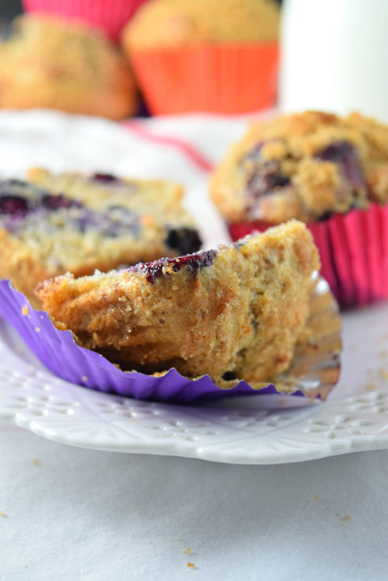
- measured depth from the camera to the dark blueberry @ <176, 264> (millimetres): 202
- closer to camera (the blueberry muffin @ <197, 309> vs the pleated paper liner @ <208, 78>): blueberry muffin
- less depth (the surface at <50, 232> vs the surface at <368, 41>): surface at <50, 232>
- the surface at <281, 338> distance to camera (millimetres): 221
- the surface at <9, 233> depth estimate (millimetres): 247
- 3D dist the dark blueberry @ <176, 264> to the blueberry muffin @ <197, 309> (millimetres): 11
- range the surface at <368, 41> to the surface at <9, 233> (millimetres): 148
